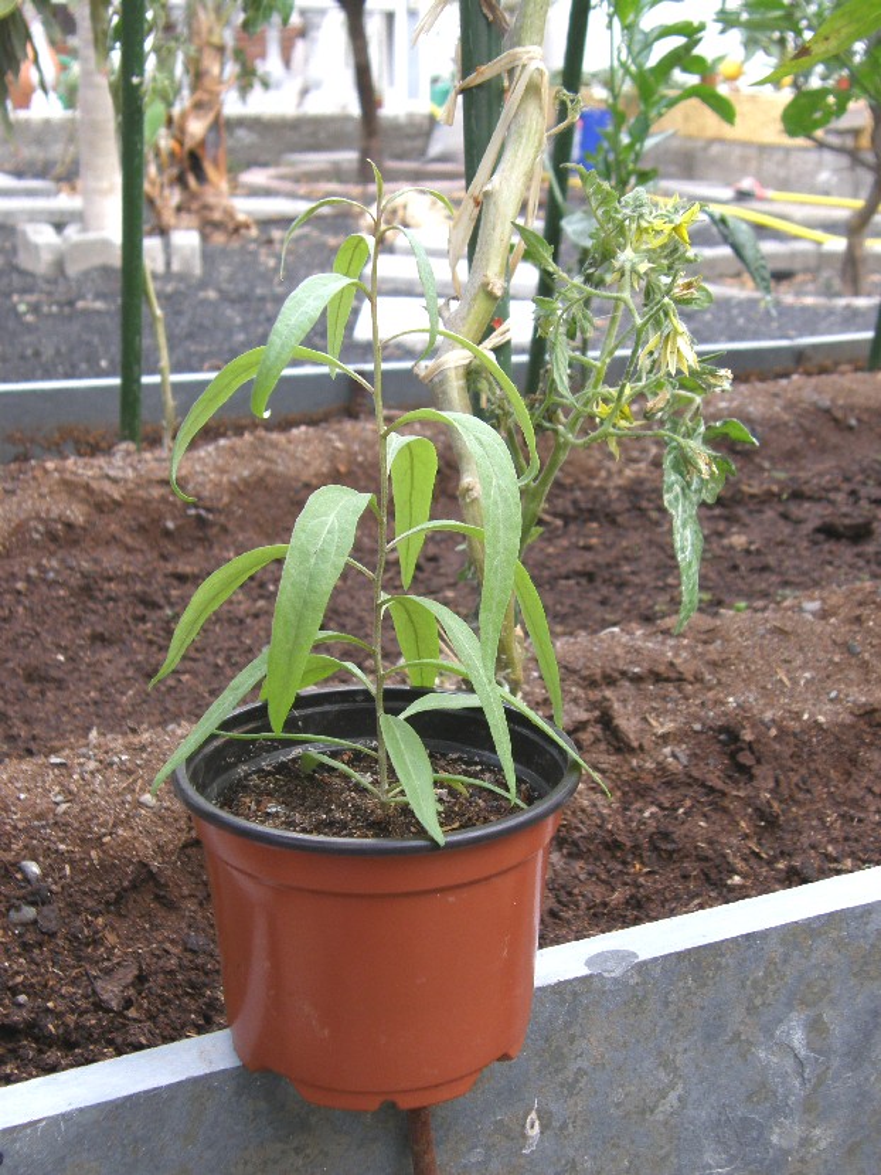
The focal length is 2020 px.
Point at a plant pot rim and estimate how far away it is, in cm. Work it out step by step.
Position in the image: (380, 845)
Edge pixels: (176, 783), (578, 783)
Span in pixels = 578 - 176 = 402 px
Physical span ≈ 16.1 cm
Distance = focal length * physical span / span in pixels = 2020 * 16.1 / 402 = 80.9 cm
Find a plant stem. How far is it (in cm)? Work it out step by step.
Position in the image: (383, 510)
Edge pixels: (378, 187), (383, 800)
Span in pixels = sqrt((383 - 378)^2 + (800 - 187)^2) = 613 px
Physical span ≈ 25.2 cm
Distance = focal length * physical span / span in pixels = 2020 * 25.2 / 613 = 83.0 cm
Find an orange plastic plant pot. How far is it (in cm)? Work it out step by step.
Position in the image: (376, 926)
Edge pixels: (353, 690), (401, 1107)
Span in pixels = sqrt((401 - 353)^2 + (1107 - 690)^2) = 420 px
Physical span ≈ 17.0 cm
Distance = focal length * physical span / span in pixels = 2020 * 17.0 / 420 = 81.8 cm
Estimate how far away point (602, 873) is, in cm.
112.0
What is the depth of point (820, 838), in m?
1.16
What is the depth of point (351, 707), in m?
0.93
